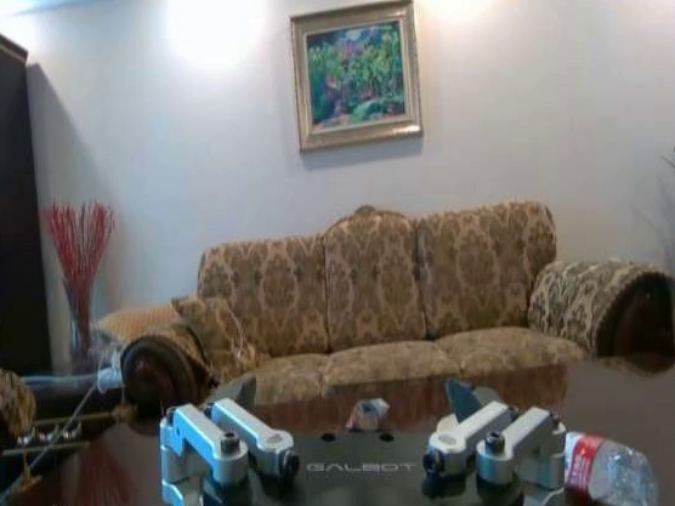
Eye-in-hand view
> If I'm looking through this camera, how far away is the surface at (134, 186) in centimetres? Round it. Spell it out.
Two hundred fifty-four centimetres
> Give me the range from the camera to the bottle located at (610, 471). In centimetres, please. Round it. Spell it out.
Fifty-seven centimetres
> Range to the surface at (548, 342) in centimetres? Round it. Spell it out.
One hundred sixty-two centimetres
> How far into the scene is the surface at (623, 236), counting from the camera in centimetres? Round it. Spell it out.
Two hundred forty-three centimetres
> Estimate how far from the lens the surface at (41, 408) is. In centimetres, please. Round it. Spell it out.
One hundred seventy centimetres
> Compared with the surface at (210, 239), is the surface at (375, 405) farther from the camera? True or false?
False
> What distance separates the surface at (328, 403) from the camera in centimetres? Round it. Spell it out.
One hundred ten centimetres
